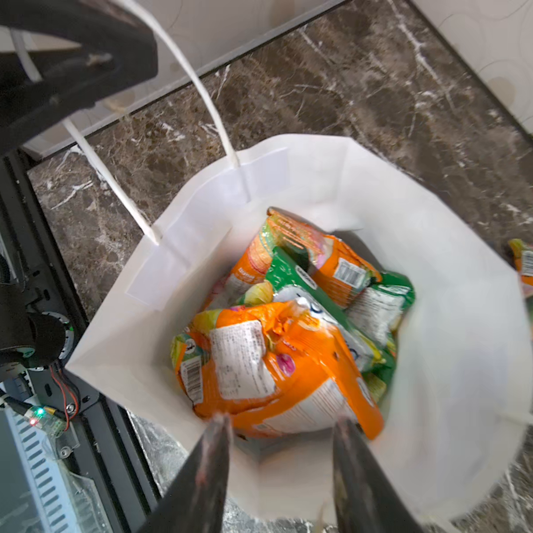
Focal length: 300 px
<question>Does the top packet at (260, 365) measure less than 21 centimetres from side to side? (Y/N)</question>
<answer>Y</answer>
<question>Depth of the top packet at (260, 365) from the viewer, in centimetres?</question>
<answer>20.2 centimetres</answer>
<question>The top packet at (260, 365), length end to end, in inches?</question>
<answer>5.4 inches</answer>
